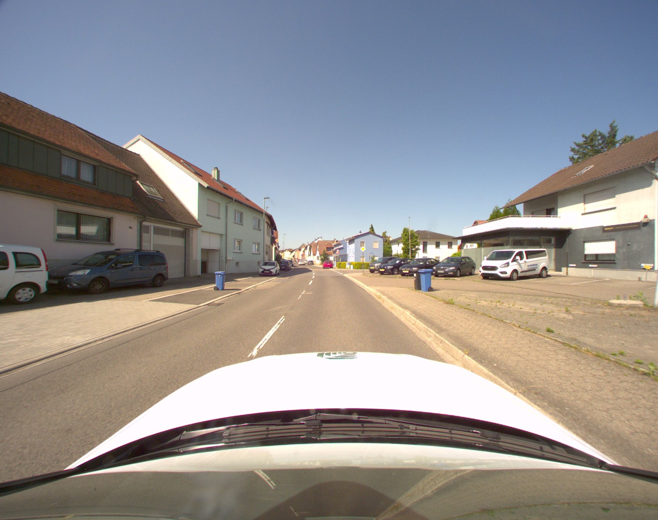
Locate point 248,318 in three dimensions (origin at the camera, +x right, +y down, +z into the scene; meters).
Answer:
(-2.27, 1.59, 6.57)

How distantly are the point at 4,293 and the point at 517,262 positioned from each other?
2258 cm

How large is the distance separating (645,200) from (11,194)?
29755 mm

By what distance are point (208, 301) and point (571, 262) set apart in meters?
24.2

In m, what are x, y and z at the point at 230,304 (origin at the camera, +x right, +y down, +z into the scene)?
(-3.70, 1.64, 8.86)

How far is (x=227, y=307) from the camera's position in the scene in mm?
8414

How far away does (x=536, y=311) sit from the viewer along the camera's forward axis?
589 centimetres

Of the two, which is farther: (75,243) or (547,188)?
(547,188)

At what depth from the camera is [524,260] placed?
15551mm

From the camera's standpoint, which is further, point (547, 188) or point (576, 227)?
point (547, 188)

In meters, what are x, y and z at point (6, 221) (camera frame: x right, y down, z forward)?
(-11.75, -1.32, 8.86)

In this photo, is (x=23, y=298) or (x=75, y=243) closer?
(x=23, y=298)

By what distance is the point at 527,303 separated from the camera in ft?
23.2

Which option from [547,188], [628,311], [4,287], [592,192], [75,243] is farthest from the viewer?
[547,188]

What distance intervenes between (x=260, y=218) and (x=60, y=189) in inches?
780

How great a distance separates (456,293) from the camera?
929 cm

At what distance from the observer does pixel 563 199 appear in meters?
19.0

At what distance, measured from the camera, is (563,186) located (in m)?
18.3

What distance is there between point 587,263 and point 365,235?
3126 cm

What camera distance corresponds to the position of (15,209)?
909 centimetres

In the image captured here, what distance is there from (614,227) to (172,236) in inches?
1132

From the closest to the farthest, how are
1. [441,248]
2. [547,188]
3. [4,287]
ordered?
1. [4,287]
2. [547,188]
3. [441,248]

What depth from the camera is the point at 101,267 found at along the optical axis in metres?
9.91
